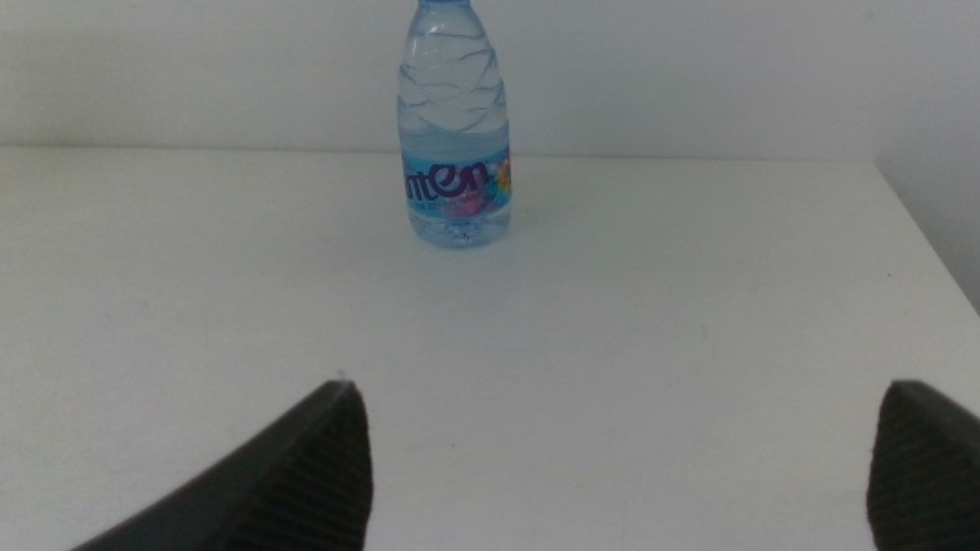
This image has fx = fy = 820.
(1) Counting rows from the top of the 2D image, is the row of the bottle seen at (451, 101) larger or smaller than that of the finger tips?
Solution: smaller
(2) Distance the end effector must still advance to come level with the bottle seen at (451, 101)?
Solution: 14.6 inches
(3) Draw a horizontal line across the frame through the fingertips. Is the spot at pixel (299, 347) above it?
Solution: yes
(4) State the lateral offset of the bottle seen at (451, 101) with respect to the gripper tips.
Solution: left 3.1 inches
